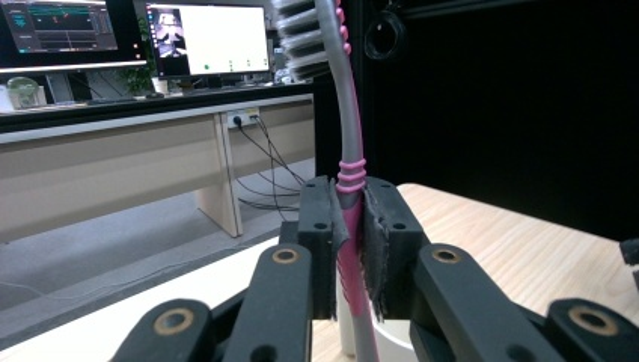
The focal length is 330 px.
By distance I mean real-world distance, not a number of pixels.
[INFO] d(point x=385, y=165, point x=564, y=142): 2.3 feet
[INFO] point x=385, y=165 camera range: 4.9 feet
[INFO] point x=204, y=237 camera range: 6.2 feet
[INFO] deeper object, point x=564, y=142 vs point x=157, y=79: point x=157, y=79
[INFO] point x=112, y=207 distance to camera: 4.7 feet
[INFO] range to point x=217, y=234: 6.3 feet
